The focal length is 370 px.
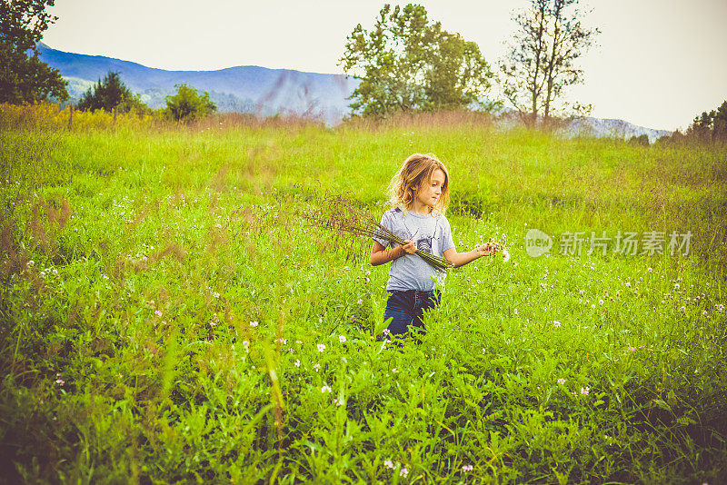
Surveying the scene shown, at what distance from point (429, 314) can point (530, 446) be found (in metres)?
1.13

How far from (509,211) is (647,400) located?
15.9 ft

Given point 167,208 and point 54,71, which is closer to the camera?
point 167,208

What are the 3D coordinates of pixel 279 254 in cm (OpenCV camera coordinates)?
(-96, 14, 418)

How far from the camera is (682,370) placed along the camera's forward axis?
2361 mm

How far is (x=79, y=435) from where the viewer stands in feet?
5.24

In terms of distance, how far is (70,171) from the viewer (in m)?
6.68

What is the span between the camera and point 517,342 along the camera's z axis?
8.17 feet

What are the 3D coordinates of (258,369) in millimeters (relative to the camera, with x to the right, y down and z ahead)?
(-571, 690, 1998)

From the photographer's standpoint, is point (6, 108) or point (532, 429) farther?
point (6, 108)

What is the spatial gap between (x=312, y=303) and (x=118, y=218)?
3.25 m

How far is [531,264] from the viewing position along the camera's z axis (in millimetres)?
4965

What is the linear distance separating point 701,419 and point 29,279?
15.0 feet

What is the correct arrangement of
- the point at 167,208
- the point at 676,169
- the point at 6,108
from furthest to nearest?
the point at 6,108
the point at 676,169
the point at 167,208

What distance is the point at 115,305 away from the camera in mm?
2705

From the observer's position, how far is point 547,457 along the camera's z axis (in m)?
1.85

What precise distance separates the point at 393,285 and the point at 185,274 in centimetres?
190

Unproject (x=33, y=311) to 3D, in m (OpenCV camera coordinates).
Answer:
(-2.23, 0.46, 2.48)

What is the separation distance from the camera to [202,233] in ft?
14.9

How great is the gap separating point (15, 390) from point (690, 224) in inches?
322

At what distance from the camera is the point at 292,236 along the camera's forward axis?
4.82 m

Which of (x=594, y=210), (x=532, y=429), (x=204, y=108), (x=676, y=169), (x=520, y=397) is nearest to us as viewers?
(x=532, y=429)

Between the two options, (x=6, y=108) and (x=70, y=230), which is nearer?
(x=70, y=230)
